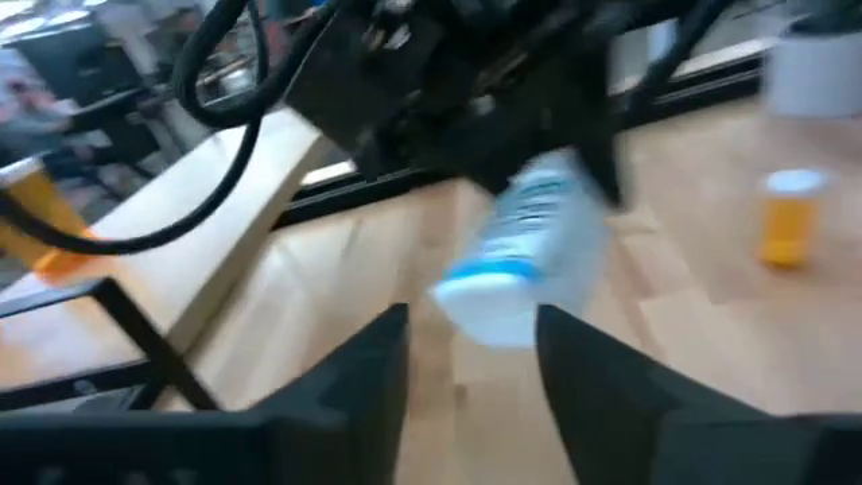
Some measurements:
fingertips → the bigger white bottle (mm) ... 40
